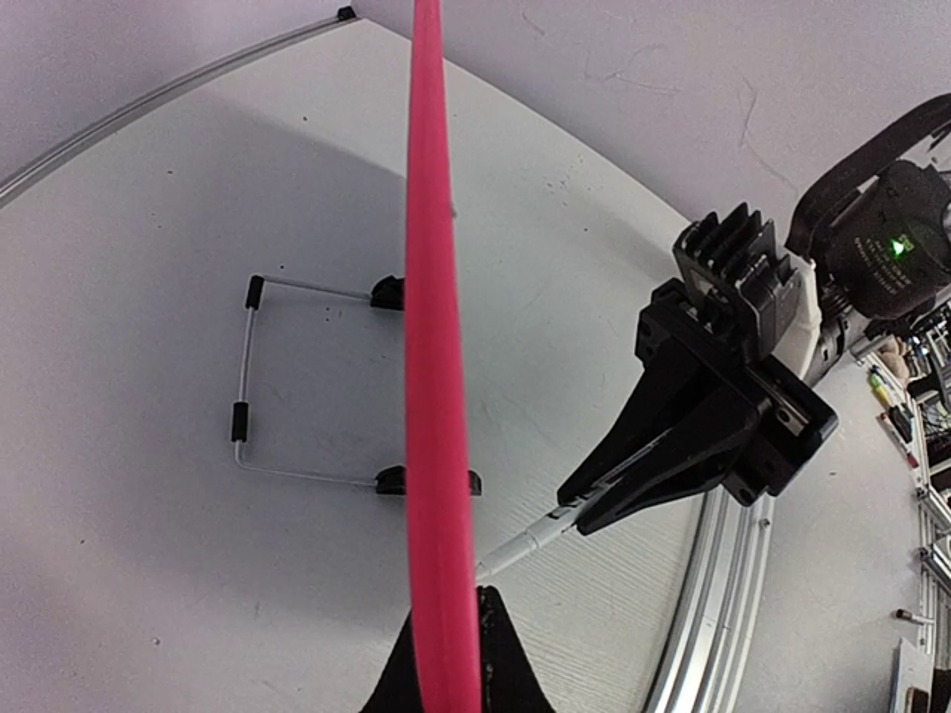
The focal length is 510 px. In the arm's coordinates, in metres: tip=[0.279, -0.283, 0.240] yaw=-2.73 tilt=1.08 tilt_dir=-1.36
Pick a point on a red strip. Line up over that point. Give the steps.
Red strip: at (437, 453)
Spot straight below the gripper: (332, 630)
Error right in the image ≈ -0.023 m, after correcting for the viewing angle (in raw pixels, the point is right of the landing spot)
Error up in the image ≈ 0.011 m
Image right, in the arm's axes = (cos(yaw), sin(yaw)) = (cos(-2.73), sin(-2.73)) = (-0.916, -0.400)
Image up, in the arm's axes = (-sin(yaw), cos(yaw)) = (0.400, -0.916)
Move = error right · image right + error up · image up = -0.023 · (-0.916, -0.400) + 0.011 · (0.400, -0.916) = (0.025, -0.001) m
Target = tip + move = (0.279, -0.283) + (0.025, -0.001) = (0.304, -0.284) m
Distance to move = √(0.025² + (-0.001)²) = 0.025 m
Lined up before moving (within 0.02 m)? 0.025 ≥ 0.02, so no
